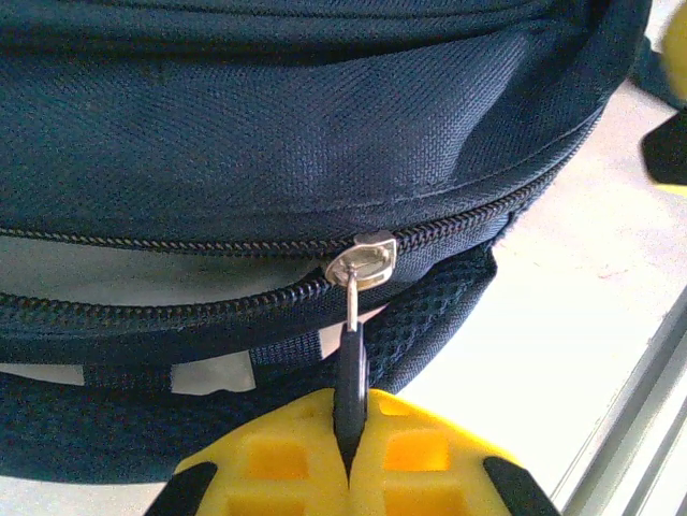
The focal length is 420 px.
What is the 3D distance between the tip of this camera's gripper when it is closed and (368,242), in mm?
39

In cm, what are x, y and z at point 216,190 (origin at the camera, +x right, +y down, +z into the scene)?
(-2.8, -1.4, 9.1)

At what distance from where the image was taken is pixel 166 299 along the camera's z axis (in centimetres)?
14.4

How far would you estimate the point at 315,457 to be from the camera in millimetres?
67

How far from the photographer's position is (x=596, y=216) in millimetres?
222

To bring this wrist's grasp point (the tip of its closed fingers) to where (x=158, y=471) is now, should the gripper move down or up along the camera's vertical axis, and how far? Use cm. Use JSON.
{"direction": "down", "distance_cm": 2.0}

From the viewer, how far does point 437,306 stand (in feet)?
0.403

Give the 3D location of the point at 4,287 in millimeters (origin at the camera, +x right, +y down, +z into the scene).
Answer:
(-103, 9, 127)

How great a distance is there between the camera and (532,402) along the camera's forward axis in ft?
0.628

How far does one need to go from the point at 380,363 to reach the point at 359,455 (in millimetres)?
50

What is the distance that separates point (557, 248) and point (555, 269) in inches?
0.42

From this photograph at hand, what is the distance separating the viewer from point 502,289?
0.636 feet

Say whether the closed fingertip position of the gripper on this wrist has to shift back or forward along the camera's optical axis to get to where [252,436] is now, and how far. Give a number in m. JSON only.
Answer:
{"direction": "back", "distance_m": 0.022}

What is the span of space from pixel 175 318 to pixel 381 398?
52mm

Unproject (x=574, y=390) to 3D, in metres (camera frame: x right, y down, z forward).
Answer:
(0.111, 0.064, 0.201)

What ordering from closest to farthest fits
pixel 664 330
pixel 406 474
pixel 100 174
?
pixel 406 474 → pixel 100 174 → pixel 664 330

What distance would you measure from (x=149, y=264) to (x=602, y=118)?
9.56 inches

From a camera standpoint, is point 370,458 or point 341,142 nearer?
point 370,458

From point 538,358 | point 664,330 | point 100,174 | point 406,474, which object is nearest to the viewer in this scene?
point 406,474

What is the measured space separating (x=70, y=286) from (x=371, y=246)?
0.102 metres

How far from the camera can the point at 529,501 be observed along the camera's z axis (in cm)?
5.4

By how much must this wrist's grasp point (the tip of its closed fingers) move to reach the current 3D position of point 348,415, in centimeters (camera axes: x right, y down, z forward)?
(-0.1, -0.6, -1.6)

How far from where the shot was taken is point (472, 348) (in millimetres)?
184

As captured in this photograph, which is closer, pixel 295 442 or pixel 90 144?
pixel 295 442

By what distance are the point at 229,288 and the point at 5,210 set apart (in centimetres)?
7.1

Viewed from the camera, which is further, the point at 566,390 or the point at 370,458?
the point at 566,390

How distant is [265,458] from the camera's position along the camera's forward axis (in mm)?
71
